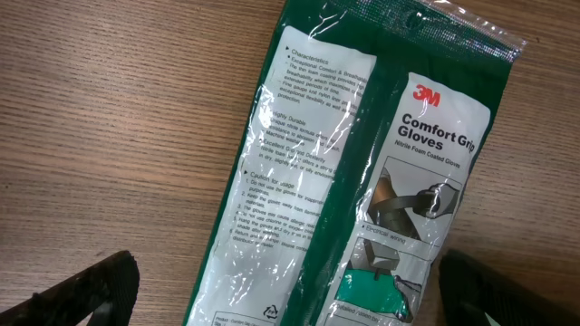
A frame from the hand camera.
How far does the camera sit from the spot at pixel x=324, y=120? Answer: 157 mm
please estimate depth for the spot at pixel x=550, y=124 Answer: 184 mm
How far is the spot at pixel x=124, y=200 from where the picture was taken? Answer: 160 mm
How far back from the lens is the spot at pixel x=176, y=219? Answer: 164 mm
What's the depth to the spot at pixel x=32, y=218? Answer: 156 mm
